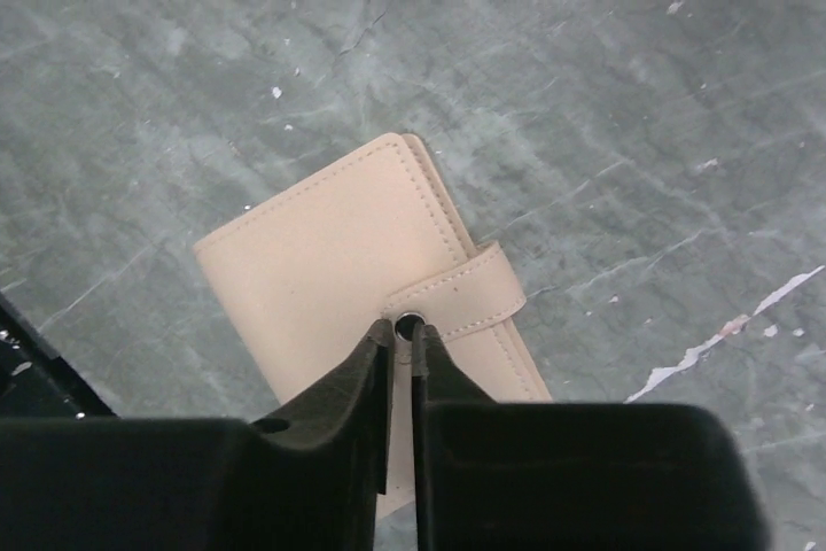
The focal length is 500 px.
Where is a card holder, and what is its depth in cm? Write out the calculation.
Position in the image: (350, 253)
Edges: (267, 379), (500, 248)
Span in pixels = sqrt((500 - 267)**2 + (379 - 248)**2) = 267 px
Real span ~ 9.0 cm
Distance from the camera = focal length * real span / span in pixels = 500 * 9.0 / 267 = 16.9 cm
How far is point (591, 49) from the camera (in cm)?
14.8
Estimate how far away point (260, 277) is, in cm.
16.4
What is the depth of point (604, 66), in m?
0.148
